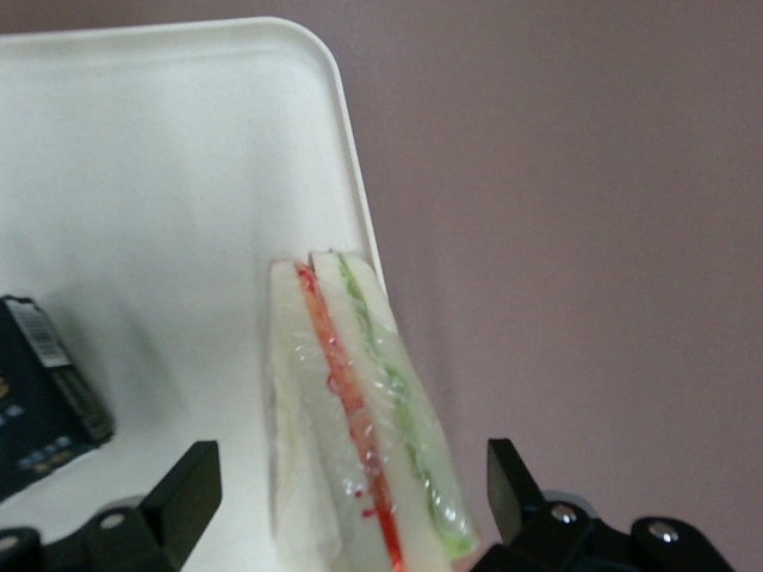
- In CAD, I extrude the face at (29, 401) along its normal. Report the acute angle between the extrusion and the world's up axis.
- 4 deg
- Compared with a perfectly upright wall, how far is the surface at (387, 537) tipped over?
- 66 deg
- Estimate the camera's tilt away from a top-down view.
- 11 deg
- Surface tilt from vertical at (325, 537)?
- 23 deg
